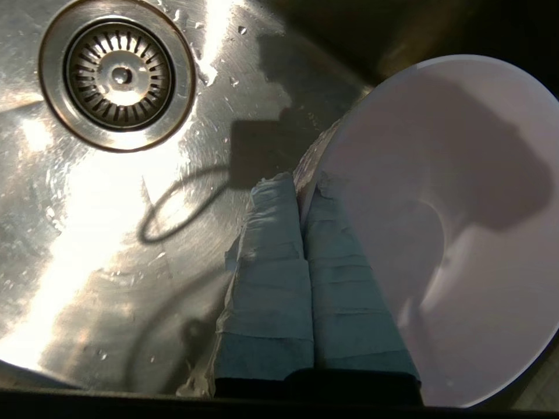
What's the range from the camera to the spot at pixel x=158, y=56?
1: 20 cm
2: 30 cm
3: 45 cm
2
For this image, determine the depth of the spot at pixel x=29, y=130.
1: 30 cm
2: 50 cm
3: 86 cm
1
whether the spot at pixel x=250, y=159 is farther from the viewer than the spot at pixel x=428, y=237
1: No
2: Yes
2
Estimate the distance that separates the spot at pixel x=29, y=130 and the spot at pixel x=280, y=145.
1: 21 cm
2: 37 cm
1
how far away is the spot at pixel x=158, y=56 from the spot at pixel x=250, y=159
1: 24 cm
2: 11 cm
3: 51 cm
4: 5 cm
2
